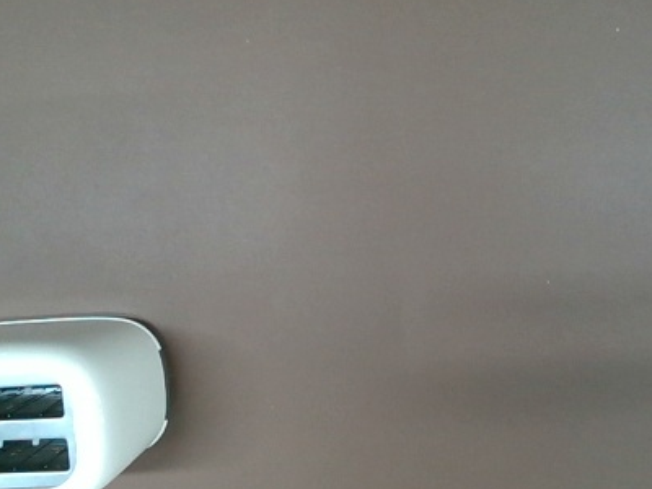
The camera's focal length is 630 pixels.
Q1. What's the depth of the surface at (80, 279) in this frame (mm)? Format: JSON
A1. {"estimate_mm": 615}

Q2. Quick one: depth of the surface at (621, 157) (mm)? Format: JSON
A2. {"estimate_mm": 596}

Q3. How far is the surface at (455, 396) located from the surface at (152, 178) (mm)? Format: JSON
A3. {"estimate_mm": 360}

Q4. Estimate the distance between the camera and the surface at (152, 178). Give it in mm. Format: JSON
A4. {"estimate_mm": 613}

